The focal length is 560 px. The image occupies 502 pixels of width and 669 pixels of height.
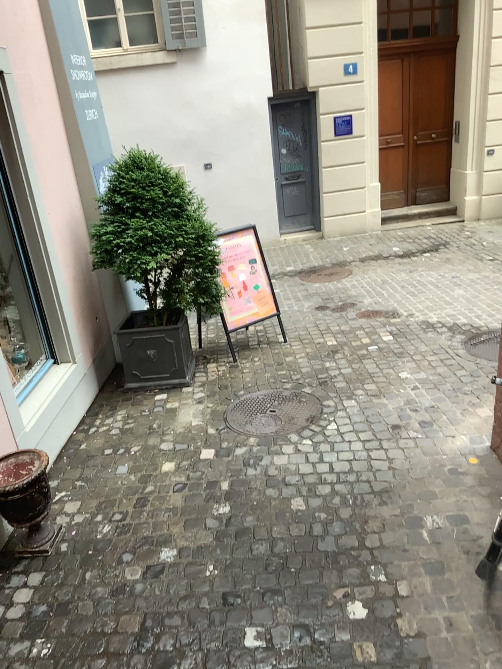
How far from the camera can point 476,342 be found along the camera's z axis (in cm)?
468

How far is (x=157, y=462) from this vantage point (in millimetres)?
3555

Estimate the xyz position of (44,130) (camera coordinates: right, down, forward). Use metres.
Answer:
(-1.49, -1.42, 4.04)

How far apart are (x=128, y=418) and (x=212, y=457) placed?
3.02ft

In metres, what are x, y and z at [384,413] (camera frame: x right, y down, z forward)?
(0.92, 0.59, 3.82)

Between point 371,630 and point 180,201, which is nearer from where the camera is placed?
point 371,630

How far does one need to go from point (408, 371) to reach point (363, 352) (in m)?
0.51

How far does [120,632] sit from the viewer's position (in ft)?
8.00

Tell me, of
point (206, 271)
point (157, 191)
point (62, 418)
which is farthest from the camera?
point (206, 271)

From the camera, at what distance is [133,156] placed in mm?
4266

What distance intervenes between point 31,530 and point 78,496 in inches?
16.6

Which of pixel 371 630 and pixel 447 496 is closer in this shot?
pixel 371 630

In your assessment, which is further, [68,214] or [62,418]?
[68,214]

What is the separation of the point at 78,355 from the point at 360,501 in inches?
91.9

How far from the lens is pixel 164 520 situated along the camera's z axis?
3.05 metres

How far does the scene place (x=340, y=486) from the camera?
3.15 metres

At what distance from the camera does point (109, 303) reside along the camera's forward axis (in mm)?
4957

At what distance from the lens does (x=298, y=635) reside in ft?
7.64

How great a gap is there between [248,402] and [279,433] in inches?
21.1

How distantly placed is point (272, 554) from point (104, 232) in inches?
107

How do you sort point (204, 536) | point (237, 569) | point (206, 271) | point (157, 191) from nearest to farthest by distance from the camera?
point (237, 569) → point (204, 536) → point (157, 191) → point (206, 271)

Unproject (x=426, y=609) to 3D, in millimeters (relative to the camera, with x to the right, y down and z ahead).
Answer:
(754, 1204, 2385)

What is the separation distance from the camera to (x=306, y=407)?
13.2 feet
